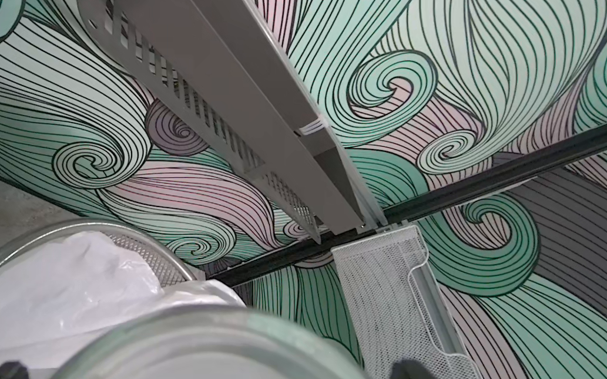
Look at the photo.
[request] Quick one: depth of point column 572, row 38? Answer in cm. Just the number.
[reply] 59.2
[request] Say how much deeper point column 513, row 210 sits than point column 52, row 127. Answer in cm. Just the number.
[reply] 37.8
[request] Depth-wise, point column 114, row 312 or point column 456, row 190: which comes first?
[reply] point column 114, row 312
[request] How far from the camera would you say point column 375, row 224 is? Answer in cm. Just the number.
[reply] 84.2
